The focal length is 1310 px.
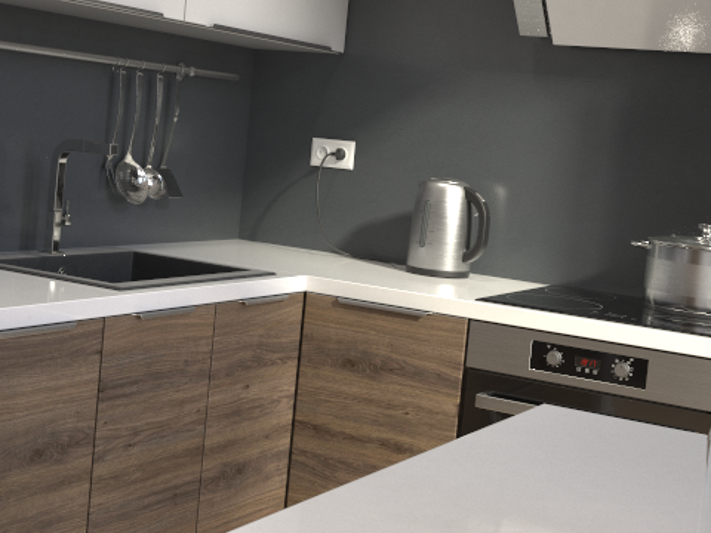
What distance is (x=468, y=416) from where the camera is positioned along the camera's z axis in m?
3.14

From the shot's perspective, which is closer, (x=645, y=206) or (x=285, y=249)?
(x=645, y=206)

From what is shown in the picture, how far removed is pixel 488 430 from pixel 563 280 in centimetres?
193

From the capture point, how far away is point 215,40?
3.83m

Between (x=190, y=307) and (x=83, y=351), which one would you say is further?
(x=190, y=307)

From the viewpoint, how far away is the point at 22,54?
3168 mm

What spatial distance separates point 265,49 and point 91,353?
170cm

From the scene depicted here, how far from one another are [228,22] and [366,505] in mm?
2218

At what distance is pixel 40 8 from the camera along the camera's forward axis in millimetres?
3130

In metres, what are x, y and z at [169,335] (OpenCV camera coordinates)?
(-0.40, 0.15, 2.84)

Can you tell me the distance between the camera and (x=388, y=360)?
3.23m

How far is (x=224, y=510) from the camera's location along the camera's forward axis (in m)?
3.14

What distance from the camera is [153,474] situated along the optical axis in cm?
286

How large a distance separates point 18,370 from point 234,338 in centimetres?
73

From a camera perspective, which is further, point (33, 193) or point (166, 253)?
point (166, 253)

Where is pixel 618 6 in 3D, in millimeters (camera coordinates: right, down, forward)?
(676, -670, 3376)

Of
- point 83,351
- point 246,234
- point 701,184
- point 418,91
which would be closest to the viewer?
point 83,351

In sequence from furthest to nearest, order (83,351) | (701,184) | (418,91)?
(418,91)
(701,184)
(83,351)

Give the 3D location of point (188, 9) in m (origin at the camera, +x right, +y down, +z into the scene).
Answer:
(-0.41, -0.63, 3.21)

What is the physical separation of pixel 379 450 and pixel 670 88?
4.02 ft

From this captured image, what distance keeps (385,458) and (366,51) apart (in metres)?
1.28

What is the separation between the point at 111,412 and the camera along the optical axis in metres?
2.69

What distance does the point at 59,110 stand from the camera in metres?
3.32
